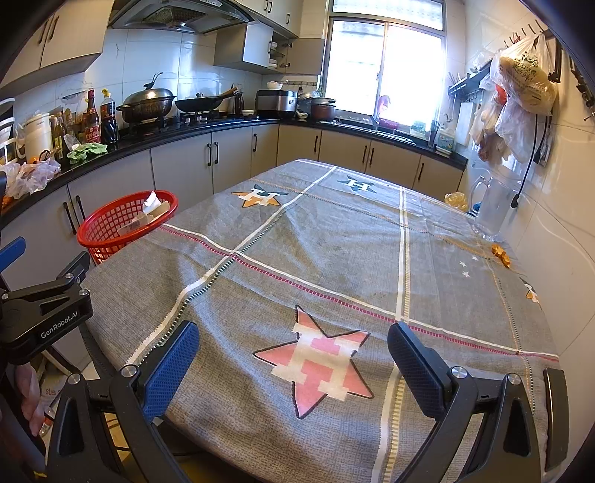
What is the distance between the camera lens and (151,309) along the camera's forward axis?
189 mm

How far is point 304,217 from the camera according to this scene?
1.211 ft

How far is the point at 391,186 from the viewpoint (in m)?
0.59

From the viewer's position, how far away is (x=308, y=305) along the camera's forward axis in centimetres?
22.3

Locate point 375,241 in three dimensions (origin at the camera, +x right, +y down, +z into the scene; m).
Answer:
(0.128, -0.023, 0.337)

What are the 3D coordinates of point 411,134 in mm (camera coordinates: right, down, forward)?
(1073, -1112, 1654)

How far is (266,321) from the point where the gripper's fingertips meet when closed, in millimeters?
80

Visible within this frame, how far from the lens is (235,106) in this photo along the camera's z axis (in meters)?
1.57

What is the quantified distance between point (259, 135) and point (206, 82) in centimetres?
70.6

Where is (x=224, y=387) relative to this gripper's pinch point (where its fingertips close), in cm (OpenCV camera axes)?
(-5.1, 5.9, 1.2)

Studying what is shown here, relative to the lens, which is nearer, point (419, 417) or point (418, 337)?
point (419, 417)

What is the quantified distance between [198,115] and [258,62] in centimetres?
77.2

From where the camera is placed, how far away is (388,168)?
1.43 m

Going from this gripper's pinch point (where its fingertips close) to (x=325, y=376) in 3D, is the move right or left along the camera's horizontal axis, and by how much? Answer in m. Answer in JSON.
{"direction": "right", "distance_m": 0.025}

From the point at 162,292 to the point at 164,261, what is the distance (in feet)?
0.17

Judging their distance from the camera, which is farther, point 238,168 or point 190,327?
point 238,168

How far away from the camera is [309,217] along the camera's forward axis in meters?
0.37

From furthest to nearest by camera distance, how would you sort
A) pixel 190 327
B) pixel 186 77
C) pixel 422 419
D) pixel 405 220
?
pixel 186 77, pixel 405 220, pixel 422 419, pixel 190 327

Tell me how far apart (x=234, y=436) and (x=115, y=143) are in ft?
3.82

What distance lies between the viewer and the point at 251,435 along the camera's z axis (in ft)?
0.38

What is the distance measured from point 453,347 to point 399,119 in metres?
2.14

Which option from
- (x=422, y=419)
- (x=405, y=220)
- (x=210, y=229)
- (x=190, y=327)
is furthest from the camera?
(x=405, y=220)

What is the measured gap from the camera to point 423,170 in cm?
132.2

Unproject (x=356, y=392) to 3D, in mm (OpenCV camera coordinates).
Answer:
(50, 108, 152)

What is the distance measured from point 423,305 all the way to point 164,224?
37.2 centimetres

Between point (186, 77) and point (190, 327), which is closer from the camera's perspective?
point (190, 327)

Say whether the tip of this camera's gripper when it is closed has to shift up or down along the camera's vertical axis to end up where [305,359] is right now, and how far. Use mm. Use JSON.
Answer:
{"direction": "down", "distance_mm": 48}
